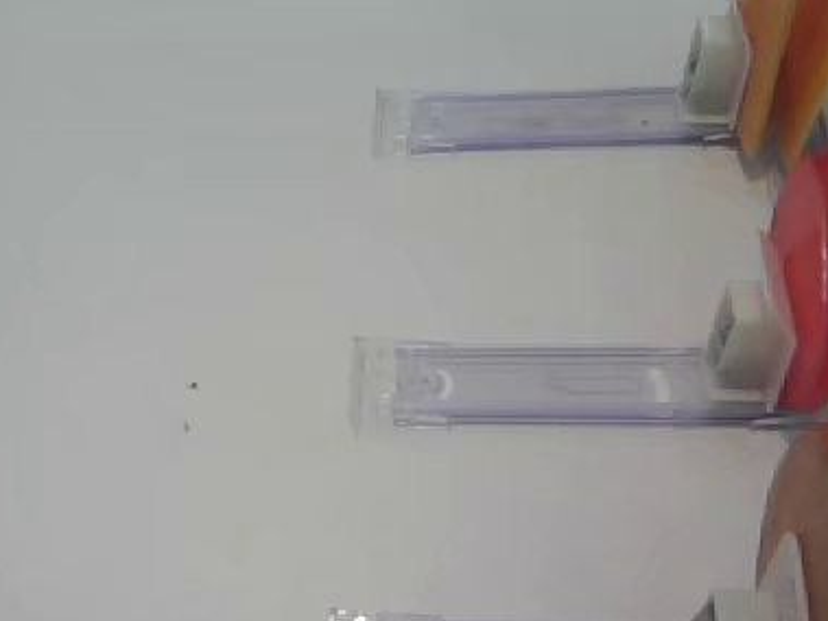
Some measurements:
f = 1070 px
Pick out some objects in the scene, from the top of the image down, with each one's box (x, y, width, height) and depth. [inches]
clear plastic rail: [376, 87, 360, 68], 19.3 in
clear plastic rail: [352, 339, 419, 90], 15.8 in

